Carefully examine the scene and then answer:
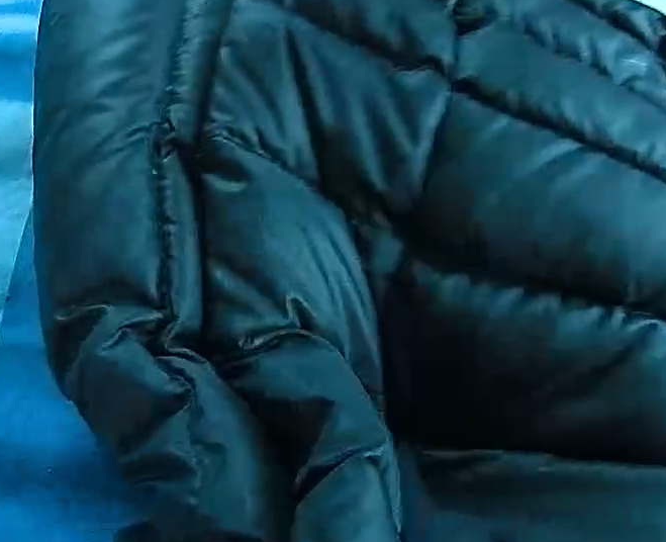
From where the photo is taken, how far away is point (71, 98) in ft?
0.360

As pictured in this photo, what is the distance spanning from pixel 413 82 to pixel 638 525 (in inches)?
3.93

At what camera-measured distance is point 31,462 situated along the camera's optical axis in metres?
0.110

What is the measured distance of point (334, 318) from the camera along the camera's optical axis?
0.346 ft

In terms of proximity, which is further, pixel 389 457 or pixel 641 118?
pixel 641 118

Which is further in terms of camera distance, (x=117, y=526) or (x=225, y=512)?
(x=117, y=526)

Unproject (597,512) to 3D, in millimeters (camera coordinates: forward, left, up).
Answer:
(106, -52, -46)

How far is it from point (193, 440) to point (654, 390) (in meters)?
0.088

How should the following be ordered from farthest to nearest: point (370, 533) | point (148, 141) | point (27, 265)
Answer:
point (27, 265) > point (148, 141) > point (370, 533)

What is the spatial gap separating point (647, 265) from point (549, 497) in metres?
0.051

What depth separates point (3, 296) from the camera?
12.5cm

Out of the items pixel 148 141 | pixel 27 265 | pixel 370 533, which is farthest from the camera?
pixel 27 265

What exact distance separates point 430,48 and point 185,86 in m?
0.052

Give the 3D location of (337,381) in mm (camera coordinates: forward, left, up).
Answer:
(98, -1, -18)

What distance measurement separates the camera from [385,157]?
118mm

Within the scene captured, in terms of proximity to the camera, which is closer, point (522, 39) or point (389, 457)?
point (389, 457)

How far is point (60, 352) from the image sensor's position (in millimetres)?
99

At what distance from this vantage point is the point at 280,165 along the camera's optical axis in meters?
0.114

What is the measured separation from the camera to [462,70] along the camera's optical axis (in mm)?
127

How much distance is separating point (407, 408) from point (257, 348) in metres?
0.038

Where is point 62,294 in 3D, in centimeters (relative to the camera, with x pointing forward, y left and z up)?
(10.0, 4.7, -0.4)

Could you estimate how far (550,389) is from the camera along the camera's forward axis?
11.3cm

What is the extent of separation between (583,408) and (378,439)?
0.045 m
